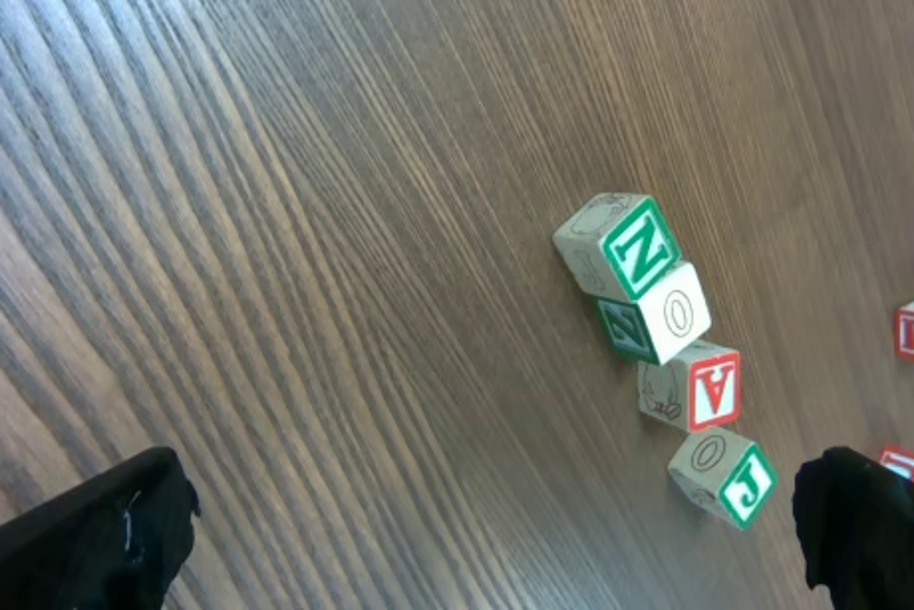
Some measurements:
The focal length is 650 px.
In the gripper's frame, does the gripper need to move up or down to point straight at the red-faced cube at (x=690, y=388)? down
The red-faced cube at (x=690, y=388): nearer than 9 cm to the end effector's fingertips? nope
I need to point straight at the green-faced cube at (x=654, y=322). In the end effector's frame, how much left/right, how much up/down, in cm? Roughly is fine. right by 6 cm and down by 6 cm
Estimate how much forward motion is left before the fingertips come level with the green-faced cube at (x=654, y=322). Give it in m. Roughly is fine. 0.13 m
